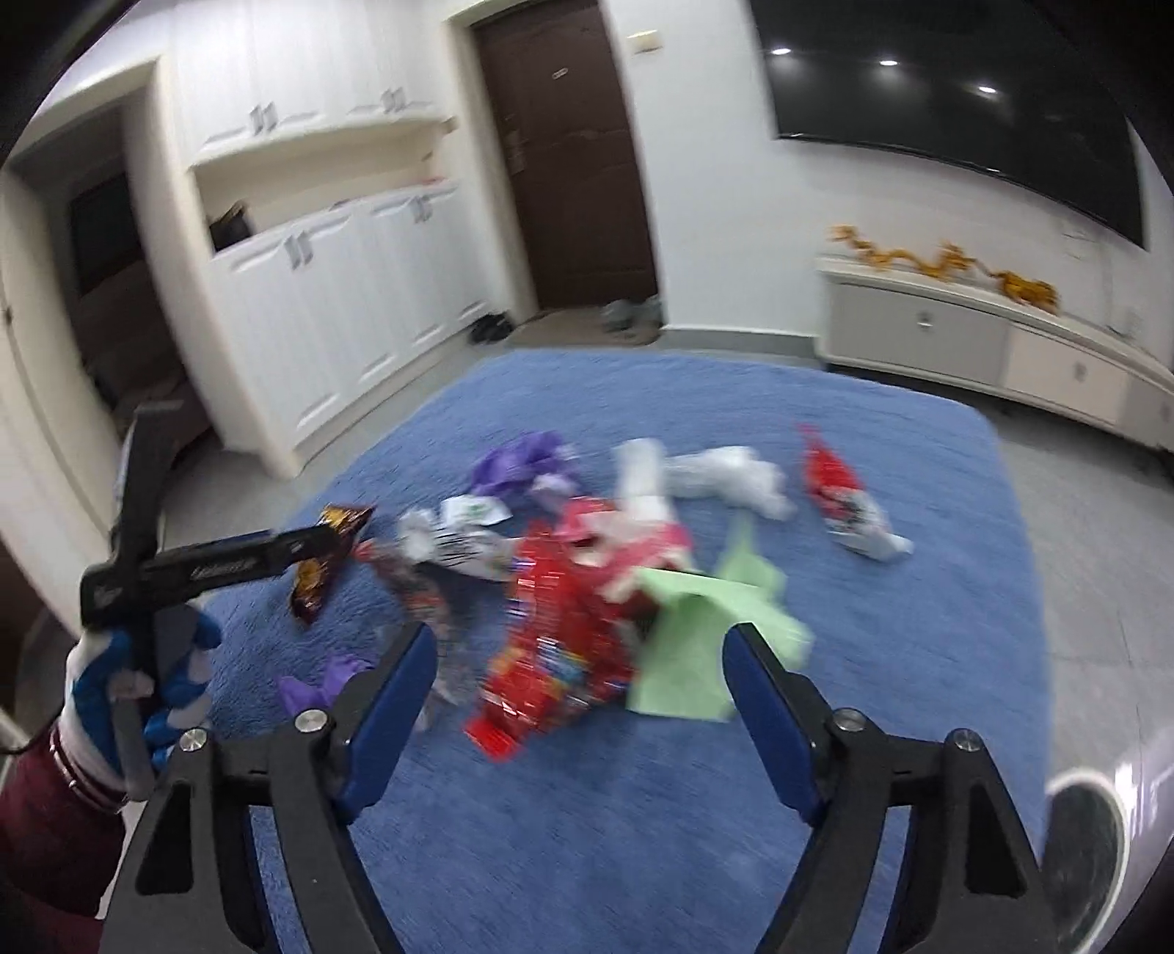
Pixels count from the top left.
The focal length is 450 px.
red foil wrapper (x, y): (558, 646)
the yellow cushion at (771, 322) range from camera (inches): not in frame
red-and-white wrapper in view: yes
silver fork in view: no
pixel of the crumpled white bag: (727, 474)
